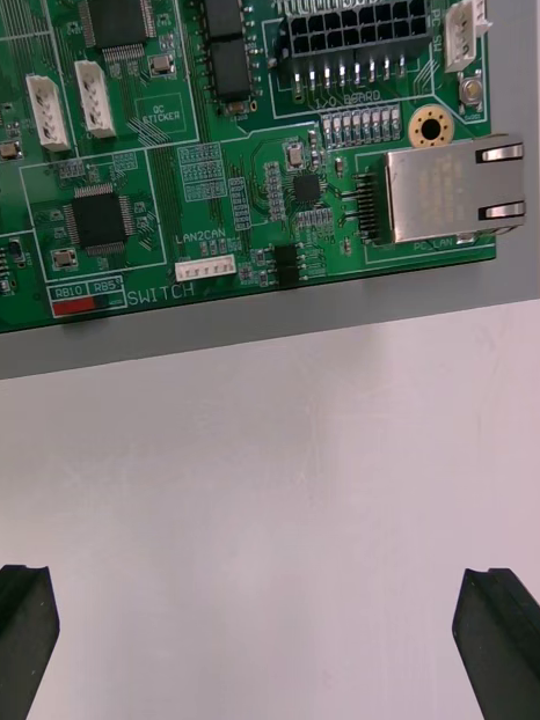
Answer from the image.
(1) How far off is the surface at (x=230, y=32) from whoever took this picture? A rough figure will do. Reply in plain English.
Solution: Close to 84 millimetres.
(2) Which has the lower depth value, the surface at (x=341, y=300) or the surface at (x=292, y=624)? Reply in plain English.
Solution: The surface at (x=341, y=300) is in front.
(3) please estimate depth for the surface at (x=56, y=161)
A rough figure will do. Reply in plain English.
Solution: Depth: 91 millimetres.
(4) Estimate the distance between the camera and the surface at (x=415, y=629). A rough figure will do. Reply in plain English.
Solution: That's 266 millimetres.
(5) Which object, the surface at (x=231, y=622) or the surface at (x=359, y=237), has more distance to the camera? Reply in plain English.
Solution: The surface at (x=231, y=622), it's more distant.
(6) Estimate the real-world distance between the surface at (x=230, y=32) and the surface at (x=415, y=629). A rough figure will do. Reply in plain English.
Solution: Around 300 millimetres, point to point.
